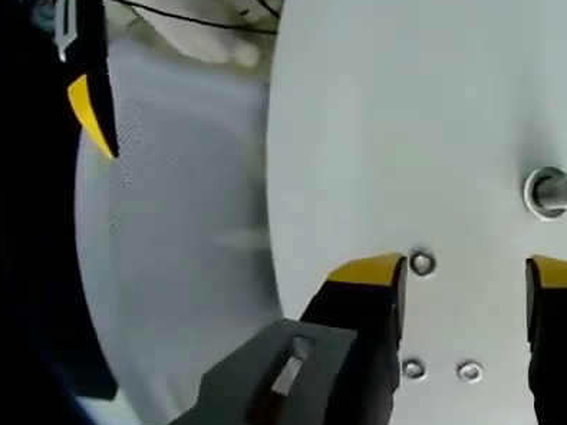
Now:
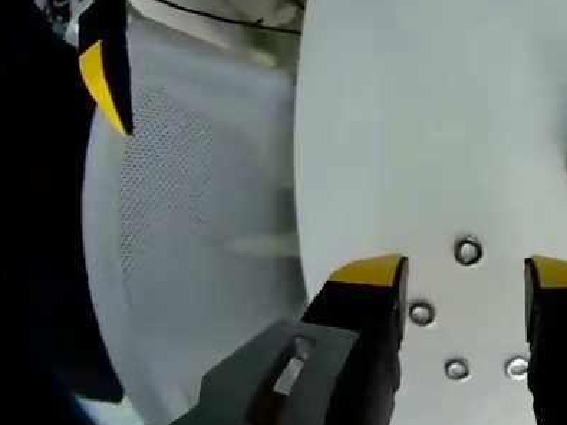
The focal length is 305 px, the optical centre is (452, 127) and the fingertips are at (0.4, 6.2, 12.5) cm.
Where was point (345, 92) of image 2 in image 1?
[313, 104]
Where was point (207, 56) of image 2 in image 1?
[183, 70]
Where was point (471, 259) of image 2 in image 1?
[425, 270]
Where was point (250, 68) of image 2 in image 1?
[223, 78]
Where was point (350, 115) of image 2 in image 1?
[317, 127]
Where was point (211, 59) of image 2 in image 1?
[187, 72]
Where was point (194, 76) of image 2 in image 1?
[172, 89]
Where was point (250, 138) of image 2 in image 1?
[225, 143]
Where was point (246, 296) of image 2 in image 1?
[227, 290]
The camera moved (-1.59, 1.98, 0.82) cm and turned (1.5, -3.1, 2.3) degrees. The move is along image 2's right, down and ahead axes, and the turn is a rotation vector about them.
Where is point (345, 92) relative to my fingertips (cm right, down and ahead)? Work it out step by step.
Same point in image 1: (313, 104)
Lens distortion: small
With the camera's turn undone = (313, 104) rotated by (-1.5, 3.1, -2.3) degrees = (332, 118)
Shift in y = 118 − 92 = 26 px
Pixels from centre = 118 − 127 = -9 px
Depth = (focal length × move down − pixels from centre × move ahead) / shift = (305 × 1.98 − (-9) × 0.82) / 26 = (603.9 − (-7.38)) / 26 = 611.28 / 26 = 23.5 cm
Right of the camera ≈ -8.7 cm
Down from the camera ≈ -2.8 cm
From the fingertips = (right, down, depth) − fingertips = (-8.7, -2.8, 23.5) − (0.4, 6.2, 12.5) = (-9.1, -9.0, 11.0) cm
Between the fingers? no
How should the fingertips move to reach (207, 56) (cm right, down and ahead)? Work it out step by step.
Same point in image 1: (183, 70)
Lens distortion: too large to triangulate
Estimated depth ≈ 17.0 cm
Right of the camera ≈ -18.4 cm
Down from the camera ≈ -5.3 cm
From the fingertips = (right, down, depth) − fingertips = (-18.4, -5.3, 17.0) − (0.4, 6.2, 12.5) = (-18.8, -11.5, 4.5) cm
Between the fingers? no
